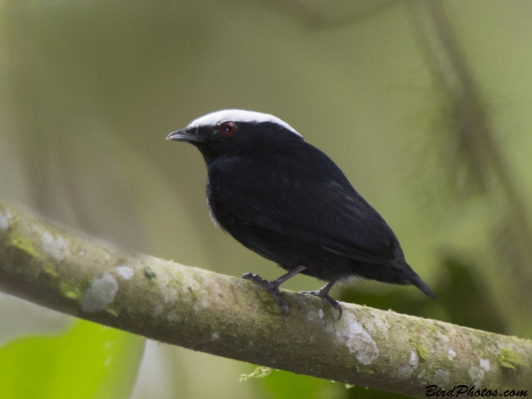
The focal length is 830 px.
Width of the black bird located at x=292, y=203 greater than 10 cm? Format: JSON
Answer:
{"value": false}
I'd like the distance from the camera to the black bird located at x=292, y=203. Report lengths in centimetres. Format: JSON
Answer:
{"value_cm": 22.9}
